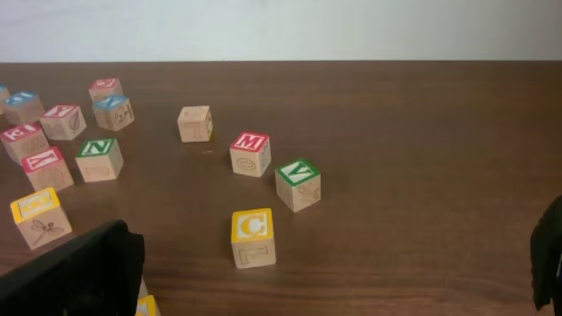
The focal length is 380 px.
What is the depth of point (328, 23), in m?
0.60
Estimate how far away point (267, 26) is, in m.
0.60
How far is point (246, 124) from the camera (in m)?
0.46
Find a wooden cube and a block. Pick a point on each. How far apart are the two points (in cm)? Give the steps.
Wooden cube: at (41, 220), depth ≈ 30.0 cm
Block: at (254, 252), depth ≈ 28.1 cm
Gap in the image plane ≈ 17.4 cm
Depth gap = 30.0 − 28.1 = 1.9 cm
Distance = √(gap in the image plane² + depth gap²) = √(17.4² + 1.9²) = 17.5 cm
